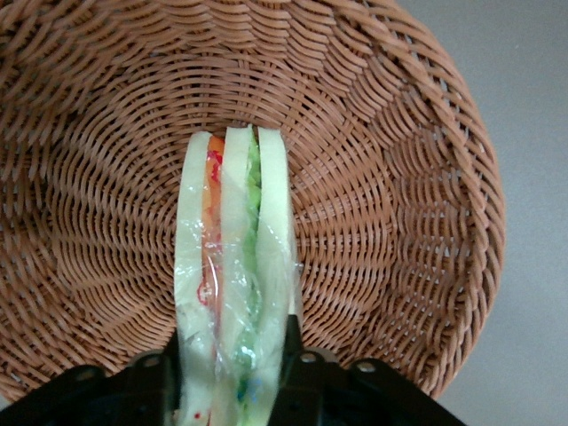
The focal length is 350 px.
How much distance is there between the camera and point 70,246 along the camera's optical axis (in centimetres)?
21.4

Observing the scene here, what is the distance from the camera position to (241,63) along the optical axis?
18.2cm

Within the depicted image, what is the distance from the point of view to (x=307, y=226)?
205 mm

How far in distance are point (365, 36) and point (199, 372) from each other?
0.152m

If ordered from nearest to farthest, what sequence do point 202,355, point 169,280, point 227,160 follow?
point 202,355 < point 227,160 < point 169,280

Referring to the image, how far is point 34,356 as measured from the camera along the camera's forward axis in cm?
20.7

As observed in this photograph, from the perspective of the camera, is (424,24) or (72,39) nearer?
(72,39)

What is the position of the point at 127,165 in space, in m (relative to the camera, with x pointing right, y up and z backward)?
(-0.093, 0.030, -0.200)

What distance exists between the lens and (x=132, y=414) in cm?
8.4

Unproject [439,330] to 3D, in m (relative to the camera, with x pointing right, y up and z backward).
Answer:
(0.083, -0.061, -0.185)

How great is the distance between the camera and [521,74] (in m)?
0.195

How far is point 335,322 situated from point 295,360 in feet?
0.367

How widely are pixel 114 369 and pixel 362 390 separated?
0.194 m

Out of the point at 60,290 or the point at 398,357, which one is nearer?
the point at 398,357

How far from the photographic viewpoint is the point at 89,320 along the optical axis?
230 millimetres

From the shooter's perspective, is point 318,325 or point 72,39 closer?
point 72,39

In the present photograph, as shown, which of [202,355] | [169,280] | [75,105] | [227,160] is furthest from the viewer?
[169,280]

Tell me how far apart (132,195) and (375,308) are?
0.550ft

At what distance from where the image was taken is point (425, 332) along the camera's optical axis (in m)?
0.193

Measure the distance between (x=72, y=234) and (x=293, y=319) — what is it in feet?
0.508

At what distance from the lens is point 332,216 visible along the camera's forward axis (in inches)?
7.99

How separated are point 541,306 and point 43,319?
33.0cm

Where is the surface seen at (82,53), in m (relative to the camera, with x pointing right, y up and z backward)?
(-0.101, 0.081, -0.169)
